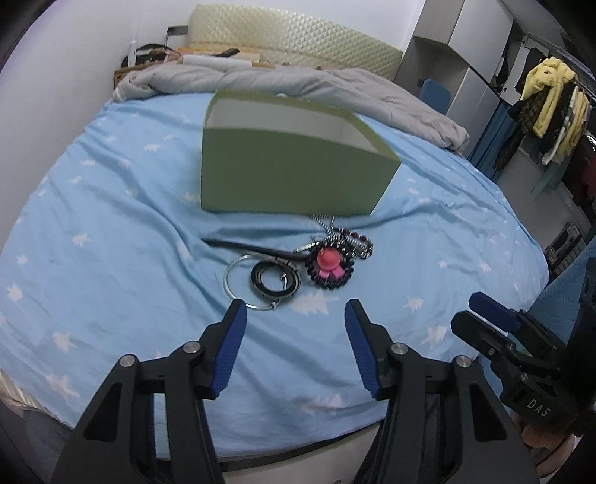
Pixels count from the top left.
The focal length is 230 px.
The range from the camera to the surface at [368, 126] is 31.6 cm.
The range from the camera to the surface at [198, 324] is 17.2 cm.
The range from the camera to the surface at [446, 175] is 60.5 cm.
